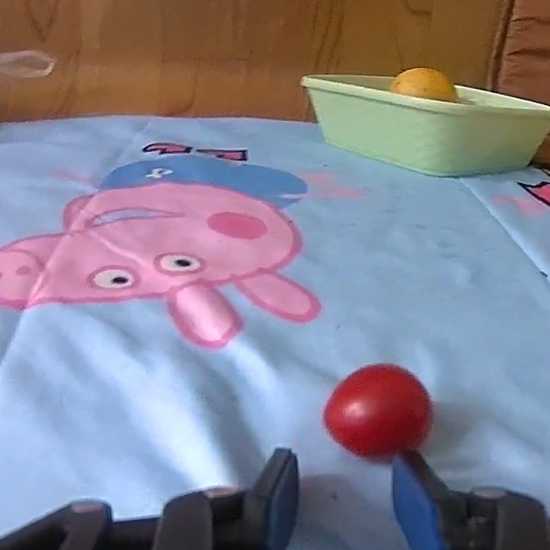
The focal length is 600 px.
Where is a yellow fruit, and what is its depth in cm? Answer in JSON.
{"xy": [425, 82], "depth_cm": 49.1}
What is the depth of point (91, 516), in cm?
9.0
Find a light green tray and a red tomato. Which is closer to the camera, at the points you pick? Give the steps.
Light green tray: pixel (479, 134), depth: about 40.2 cm
Red tomato: pixel (379, 411), depth: about 16.7 cm
Depths: 16.7 < 40.2
Closer to the camera: red tomato
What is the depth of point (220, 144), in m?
0.438
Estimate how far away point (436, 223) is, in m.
0.335
